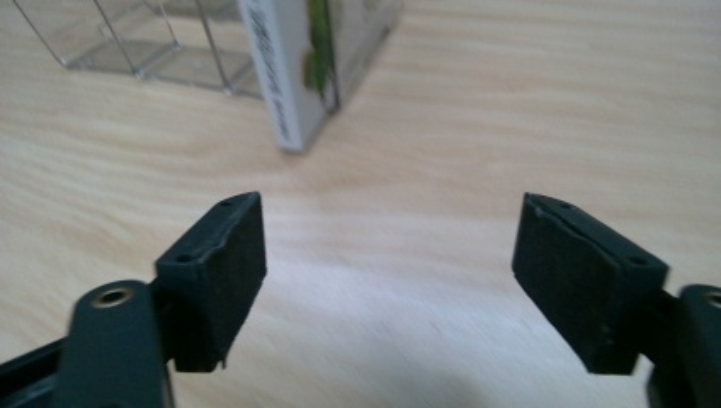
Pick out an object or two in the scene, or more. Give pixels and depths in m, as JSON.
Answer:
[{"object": "case", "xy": [293, 68], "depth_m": 0.169}]

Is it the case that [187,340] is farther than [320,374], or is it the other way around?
[320,374]

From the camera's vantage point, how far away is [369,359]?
133 millimetres

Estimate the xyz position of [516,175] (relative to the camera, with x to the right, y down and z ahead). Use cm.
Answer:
(7.8, -1.4, 18.4)

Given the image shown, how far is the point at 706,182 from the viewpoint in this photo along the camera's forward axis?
0.173 meters

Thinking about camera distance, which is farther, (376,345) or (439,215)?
(439,215)

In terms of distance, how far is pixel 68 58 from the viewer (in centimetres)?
29.9

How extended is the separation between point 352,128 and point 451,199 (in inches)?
2.97

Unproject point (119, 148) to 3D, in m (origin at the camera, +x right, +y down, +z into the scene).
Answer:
(-0.144, -0.033, 0.220)

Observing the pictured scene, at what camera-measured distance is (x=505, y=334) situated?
0.135 meters

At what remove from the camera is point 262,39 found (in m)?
0.156

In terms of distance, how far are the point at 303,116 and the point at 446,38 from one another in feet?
0.498

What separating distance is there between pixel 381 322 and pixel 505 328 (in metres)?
0.046

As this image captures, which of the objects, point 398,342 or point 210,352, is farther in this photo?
point 398,342

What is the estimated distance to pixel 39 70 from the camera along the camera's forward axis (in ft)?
0.955

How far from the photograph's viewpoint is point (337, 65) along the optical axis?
201 millimetres

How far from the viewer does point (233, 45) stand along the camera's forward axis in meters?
0.292

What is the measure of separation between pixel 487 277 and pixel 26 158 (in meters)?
0.268
